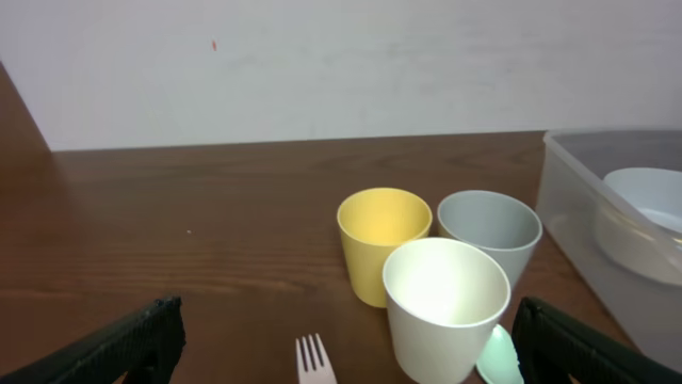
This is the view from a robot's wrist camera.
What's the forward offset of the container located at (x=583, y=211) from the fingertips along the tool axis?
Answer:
188 millimetres from the fingertips.
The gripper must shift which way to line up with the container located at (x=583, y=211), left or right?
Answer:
I'm going with right.
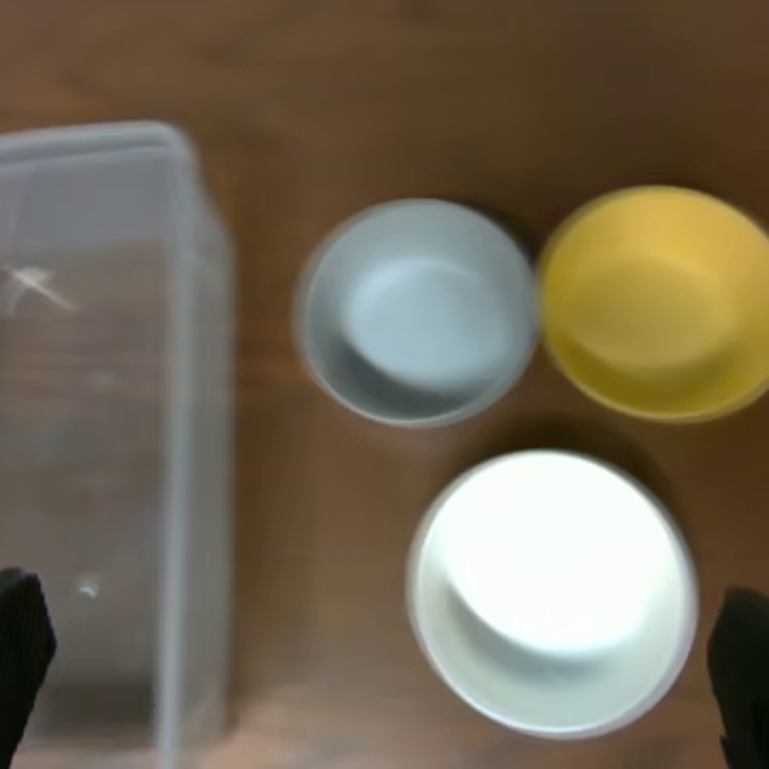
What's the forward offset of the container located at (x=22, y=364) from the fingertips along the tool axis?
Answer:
316 millimetres from the fingertips.
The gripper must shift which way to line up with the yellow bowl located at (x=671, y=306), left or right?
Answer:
I'm going with right.
